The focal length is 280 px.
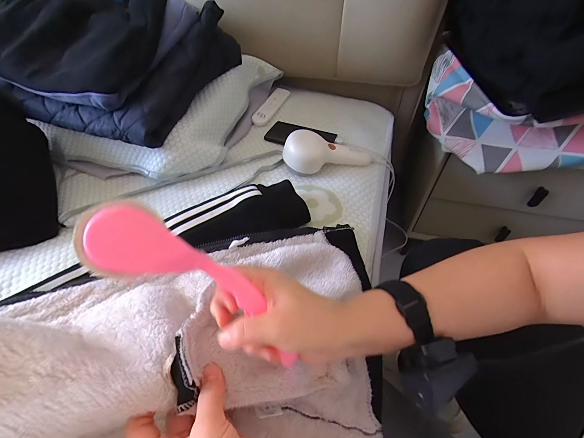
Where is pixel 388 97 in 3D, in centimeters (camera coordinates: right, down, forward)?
(24.4, -30.8, 71.7)

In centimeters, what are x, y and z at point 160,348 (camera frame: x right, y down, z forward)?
(-11.6, 11.4, 24.9)

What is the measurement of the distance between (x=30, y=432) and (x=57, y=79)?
519 mm

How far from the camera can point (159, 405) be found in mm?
223

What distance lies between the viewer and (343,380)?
27.8cm

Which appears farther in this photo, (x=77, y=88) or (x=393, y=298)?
(x=77, y=88)

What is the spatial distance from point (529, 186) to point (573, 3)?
384 millimetres

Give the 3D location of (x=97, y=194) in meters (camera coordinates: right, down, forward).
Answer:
(-0.360, -0.045, 0.524)

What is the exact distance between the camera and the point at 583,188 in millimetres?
609

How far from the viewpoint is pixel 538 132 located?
0.55 m

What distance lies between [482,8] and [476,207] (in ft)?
1.50

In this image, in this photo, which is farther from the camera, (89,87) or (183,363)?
(89,87)

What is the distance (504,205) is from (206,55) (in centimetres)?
76.6

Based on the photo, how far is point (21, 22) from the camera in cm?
54.5

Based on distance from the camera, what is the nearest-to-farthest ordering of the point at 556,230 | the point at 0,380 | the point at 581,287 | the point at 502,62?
the point at 0,380, the point at 581,287, the point at 502,62, the point at 556,230

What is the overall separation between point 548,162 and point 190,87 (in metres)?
0.70

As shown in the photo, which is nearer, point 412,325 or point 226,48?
point 412,325

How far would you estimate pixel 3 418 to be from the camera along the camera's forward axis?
0.623ft

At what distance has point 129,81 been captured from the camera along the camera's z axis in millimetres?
464

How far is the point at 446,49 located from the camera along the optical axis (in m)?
0.57

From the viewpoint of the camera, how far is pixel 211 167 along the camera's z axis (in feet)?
1.80

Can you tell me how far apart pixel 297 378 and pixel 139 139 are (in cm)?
42.5

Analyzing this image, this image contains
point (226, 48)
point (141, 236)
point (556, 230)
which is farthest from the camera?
point (556, 230)
